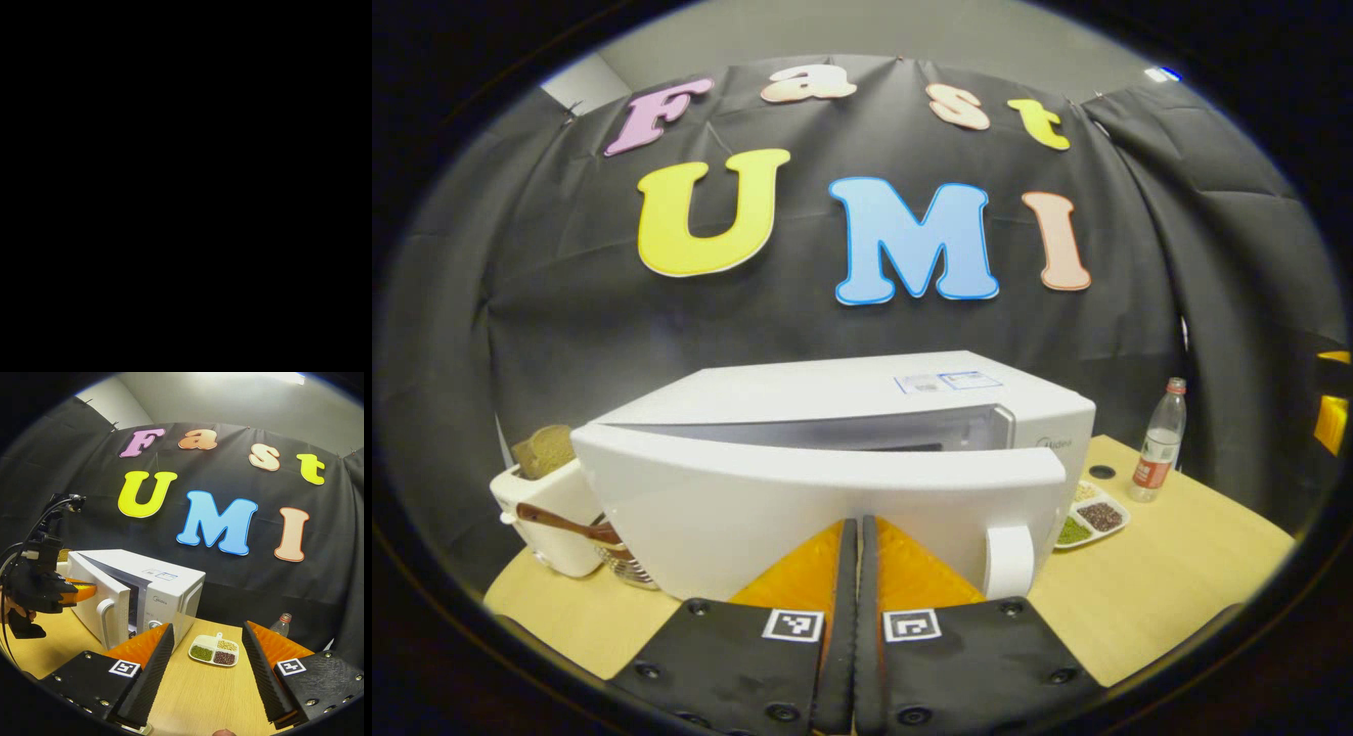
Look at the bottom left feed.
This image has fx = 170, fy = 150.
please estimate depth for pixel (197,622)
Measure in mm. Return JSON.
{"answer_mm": 622}
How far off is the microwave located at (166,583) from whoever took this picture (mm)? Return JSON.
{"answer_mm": 376}
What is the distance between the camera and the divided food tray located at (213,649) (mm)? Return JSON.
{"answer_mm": 413}
